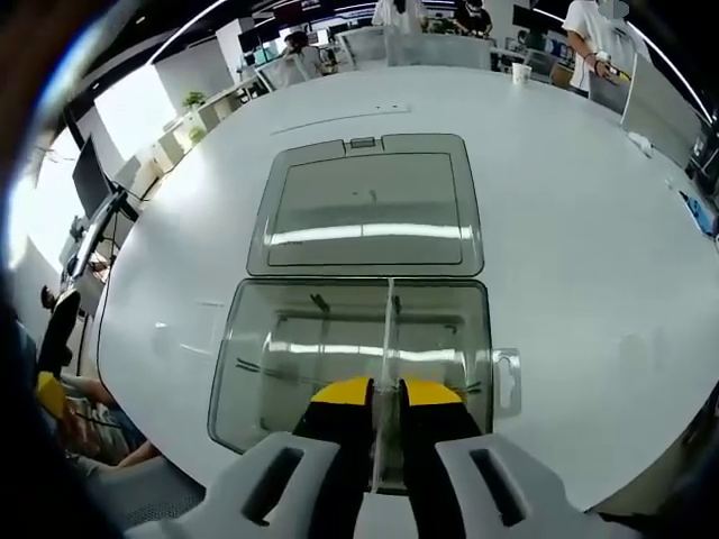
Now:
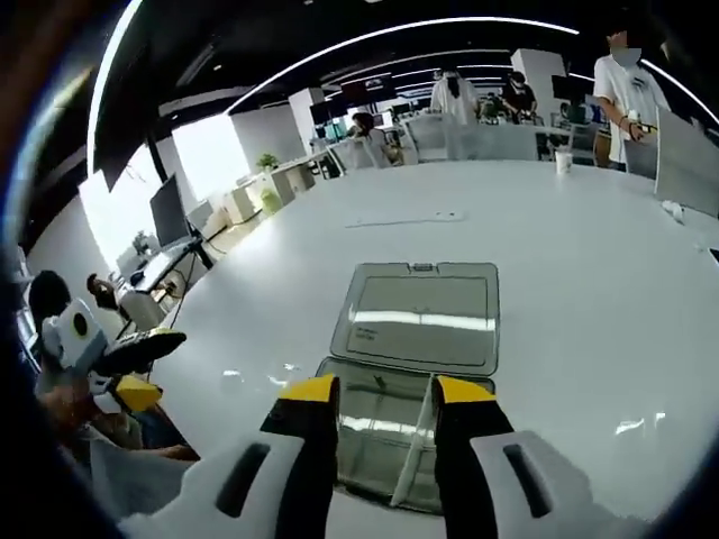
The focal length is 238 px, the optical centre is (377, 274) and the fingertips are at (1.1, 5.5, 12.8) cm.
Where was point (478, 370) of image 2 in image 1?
[454, 269]
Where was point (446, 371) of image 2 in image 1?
[410, 274]
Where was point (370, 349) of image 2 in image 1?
[299, 259]
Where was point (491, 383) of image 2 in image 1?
[478, 284]
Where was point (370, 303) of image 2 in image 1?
[294, 200]
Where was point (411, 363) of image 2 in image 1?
[359, 268]
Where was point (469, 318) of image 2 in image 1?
[432, 203]
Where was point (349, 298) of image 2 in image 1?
[268, 197]
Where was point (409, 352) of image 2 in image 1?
[354, 256]
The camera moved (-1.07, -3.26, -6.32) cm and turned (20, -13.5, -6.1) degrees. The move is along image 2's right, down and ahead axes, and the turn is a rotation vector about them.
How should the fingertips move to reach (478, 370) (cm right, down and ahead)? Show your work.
Same point in image 1: (454, 269)
Lens distortion: too large to triangulate
Depth by eye ≈ 18.3 cm
Right of the camera ≈ 8.8 cm
Down from the camera ≈ 8.4 cm
Offset = (right, down, depth) − fingertips = (8.8, 8.4, 18.3) − (1.1, 5.5, 12.8) = (7.7, 2.9, 5.5) cm
If I closed now, would that point be between the fingertips? no
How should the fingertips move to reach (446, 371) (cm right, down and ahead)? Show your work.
Same point in image 1: (410, 274)
Lens distortion: too large to triangulate
Depth by eye ≈ 19.1 cm
Right of the camera ≈ 6.1 cm
Down from the camera ≈ 8.6 cm
Offset = (right, down, depth) − fingertips = (6.1, 8.6, 19.1) − (1.1, 5.5, 12.8) = (5.0, 3.1, 6.3) cm
If I closed now, would that point be between the fingertips? no
